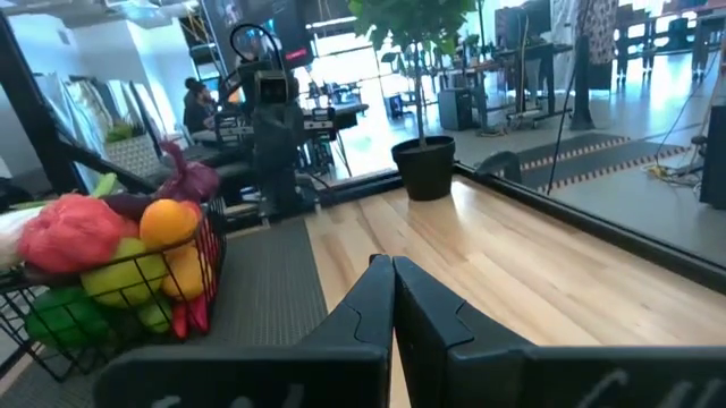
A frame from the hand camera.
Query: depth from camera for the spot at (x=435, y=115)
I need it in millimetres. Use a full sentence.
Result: From the lens, the spot at (x=435, y=115) is about 5323 mm away.
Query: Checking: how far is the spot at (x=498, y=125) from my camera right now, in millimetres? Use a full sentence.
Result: From the lens, the spot at (x=498, y=125) is about 4683 mm away.
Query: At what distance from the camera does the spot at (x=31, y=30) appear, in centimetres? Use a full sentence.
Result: The camera is separated from the spot at (x=31, y=30) by 422.2 cm.
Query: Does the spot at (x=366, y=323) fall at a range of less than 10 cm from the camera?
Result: Yes.
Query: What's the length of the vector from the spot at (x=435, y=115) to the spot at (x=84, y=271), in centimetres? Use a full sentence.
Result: Between the spot at (x=435, y=115) and the spot at (x=84, y=271), the distance is 534.3 cm.
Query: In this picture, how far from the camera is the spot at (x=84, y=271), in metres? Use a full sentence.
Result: The estimated depth of the spot at (x=84, y=271) from the camera is 0.345 m.
